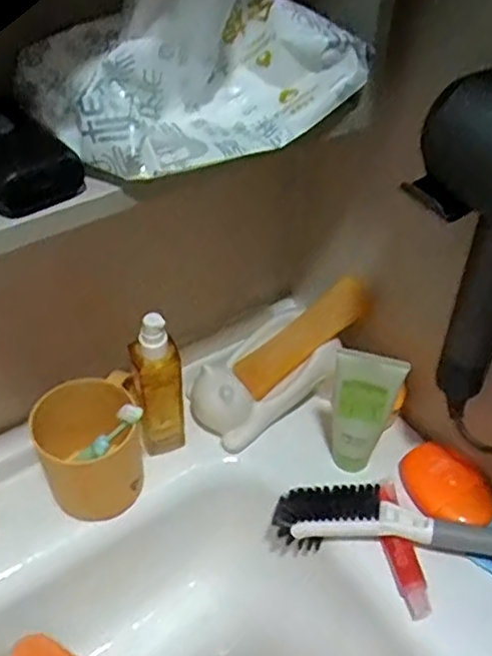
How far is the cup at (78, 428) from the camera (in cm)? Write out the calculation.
Edges: (74, 379), (107, 519)
True span ≈ 12.4 cm
Span in the image = √((107 - 74)² + (519 - 379)²) = 144 px
Focal length ≈ 670 px
Distance = focal length × true span / span in the image = 670 × 12.4 / 144 = 57.7 cm
